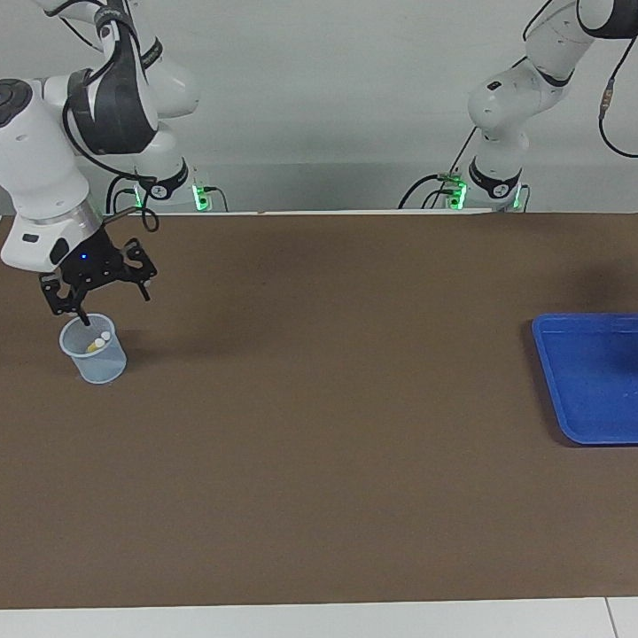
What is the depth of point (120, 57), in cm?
65.3
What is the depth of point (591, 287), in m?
1.125
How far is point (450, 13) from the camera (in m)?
1.512
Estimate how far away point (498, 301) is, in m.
1.103
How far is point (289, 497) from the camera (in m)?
0.872
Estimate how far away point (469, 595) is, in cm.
78.7
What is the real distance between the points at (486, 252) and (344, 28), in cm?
82.2
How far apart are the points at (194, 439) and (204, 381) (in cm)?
11.3
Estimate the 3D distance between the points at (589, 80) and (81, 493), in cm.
180.0
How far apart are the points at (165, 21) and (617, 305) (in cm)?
136.1
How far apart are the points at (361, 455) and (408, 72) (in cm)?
124.4
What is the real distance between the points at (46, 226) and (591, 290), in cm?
99.4
